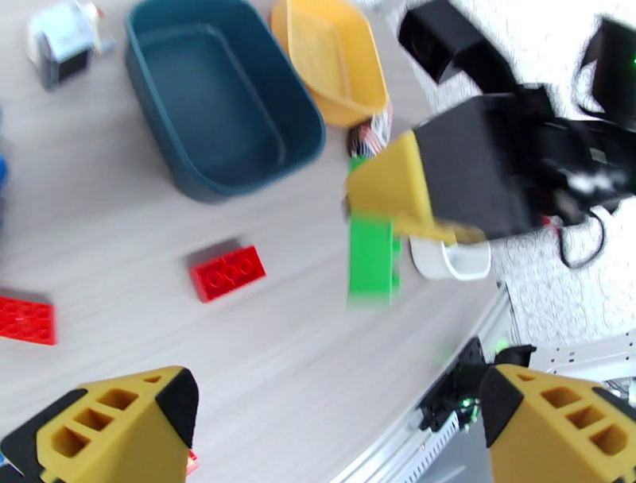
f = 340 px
Tell me the distance from the camera to the red two-by-four brick at <233, 270>. I need it in millimetres. Answer in JSON.
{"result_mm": 287}
I need the width of the red two-by-four brick at <233, 270>. I need it in millimetres. Answer in JSON.
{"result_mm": 30}
